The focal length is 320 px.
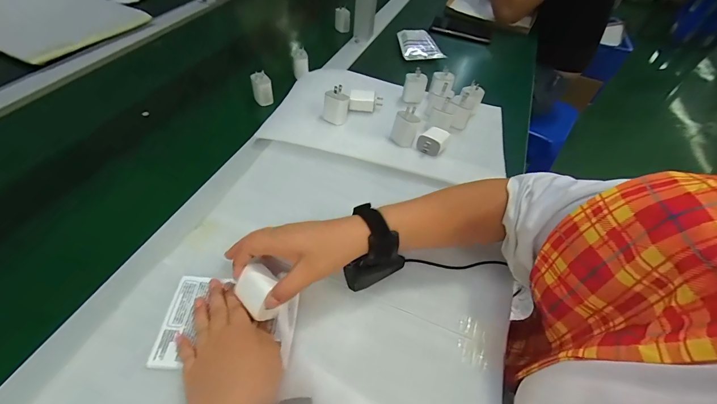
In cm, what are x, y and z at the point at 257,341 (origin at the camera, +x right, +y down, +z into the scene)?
(-10.0, 13.9, 32.1)

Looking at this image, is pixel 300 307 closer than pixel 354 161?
Yes

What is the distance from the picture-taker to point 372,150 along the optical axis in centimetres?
53.6

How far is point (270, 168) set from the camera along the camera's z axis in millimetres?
496

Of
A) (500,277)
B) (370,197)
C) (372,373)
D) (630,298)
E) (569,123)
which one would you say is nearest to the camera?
(630,298)

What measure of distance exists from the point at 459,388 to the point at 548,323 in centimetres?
11.8

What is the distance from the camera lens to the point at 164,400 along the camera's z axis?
307 mm

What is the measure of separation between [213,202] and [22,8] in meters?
0.735

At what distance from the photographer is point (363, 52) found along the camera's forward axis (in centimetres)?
82.3

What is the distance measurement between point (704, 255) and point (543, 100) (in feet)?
3.661

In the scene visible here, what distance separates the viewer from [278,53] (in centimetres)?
145.3

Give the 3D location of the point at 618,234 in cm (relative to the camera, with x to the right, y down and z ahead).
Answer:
(19.7, 2.4, 24.5)

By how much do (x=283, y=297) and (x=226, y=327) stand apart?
64mm

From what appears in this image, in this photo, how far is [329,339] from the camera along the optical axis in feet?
1.145

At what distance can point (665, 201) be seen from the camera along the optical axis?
0.742 feet

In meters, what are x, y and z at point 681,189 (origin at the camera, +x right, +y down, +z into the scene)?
(0.226, -0.009, 0.226)

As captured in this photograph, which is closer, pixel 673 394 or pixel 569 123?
pixel 673 394

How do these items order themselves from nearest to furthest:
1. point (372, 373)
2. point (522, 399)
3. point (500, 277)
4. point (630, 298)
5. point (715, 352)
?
point (715, 352)
point (630, 298)
point (522, 399)
point (372, 373)
point (500, 277)

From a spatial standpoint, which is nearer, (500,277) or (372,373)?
(372,373)

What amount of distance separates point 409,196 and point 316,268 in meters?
0.232

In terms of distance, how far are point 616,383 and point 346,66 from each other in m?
0.846

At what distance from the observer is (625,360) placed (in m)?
0.218

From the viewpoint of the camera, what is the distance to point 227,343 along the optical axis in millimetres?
309
